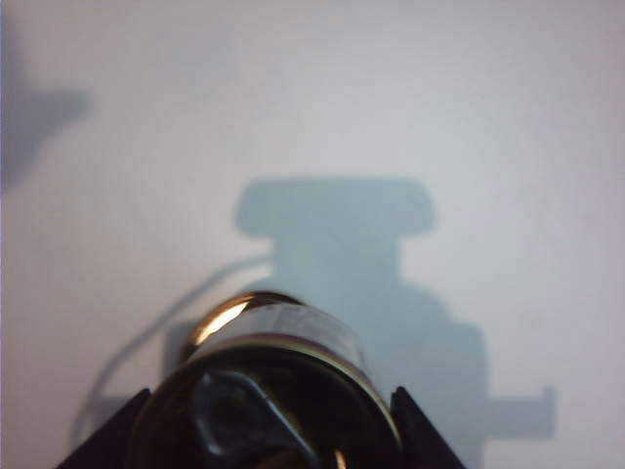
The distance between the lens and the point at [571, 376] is 0.18 meters.
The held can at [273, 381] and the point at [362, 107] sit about 0.15 meters from each other.
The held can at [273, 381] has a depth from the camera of 0.09 meters.
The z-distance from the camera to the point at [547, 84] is 0.20 meters.
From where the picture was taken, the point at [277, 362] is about 0.09 meters away.
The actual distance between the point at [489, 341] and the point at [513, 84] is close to 0.12 meters.
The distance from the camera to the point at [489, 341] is 0.19 meters.
